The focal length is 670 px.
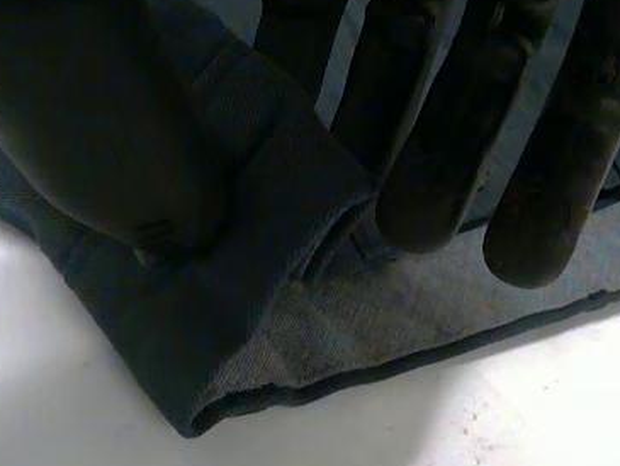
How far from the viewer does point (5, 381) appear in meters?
0.115

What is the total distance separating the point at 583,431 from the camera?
17.0 centimetres

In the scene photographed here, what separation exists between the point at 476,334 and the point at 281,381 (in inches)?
2.52

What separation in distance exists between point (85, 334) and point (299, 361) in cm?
4.4

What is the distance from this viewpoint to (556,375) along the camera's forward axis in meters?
0.181

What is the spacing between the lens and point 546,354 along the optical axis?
18.6 centimetres

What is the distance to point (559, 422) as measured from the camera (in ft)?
0.551

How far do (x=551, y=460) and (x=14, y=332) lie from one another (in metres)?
0.123

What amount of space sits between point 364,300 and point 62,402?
75mm

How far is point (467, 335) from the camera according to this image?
174 millimetres

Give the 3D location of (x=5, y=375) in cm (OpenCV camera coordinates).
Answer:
(-5.3, 2.5, 11.6)

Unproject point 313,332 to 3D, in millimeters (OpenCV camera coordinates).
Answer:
(1, 22, 150)

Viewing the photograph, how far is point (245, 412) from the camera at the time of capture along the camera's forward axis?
0.420 ft

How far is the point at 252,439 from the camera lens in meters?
0.127

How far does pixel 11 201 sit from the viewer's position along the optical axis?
134 millimetres

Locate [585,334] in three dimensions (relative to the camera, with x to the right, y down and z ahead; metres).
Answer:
(0.084, 0.031, 0.202)
